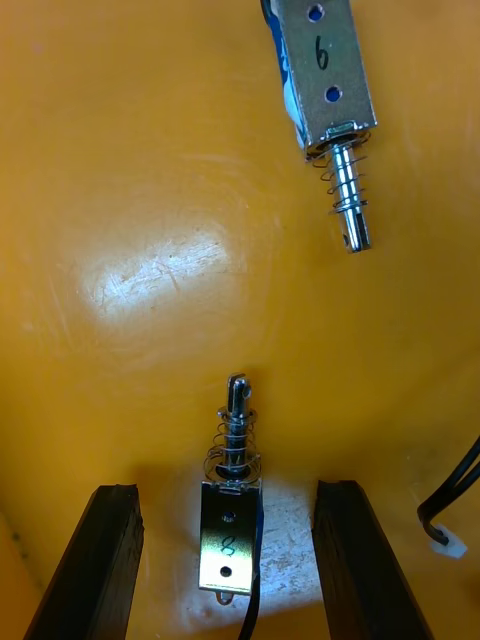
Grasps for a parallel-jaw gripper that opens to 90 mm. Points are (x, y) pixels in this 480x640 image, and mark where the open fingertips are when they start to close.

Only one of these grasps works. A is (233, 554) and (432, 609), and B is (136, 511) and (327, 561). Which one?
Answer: B

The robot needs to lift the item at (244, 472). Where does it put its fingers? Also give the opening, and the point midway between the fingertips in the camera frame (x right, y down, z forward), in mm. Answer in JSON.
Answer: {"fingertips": [[165, 463], [306, 474]], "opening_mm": 37, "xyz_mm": [1, 41, 101]}

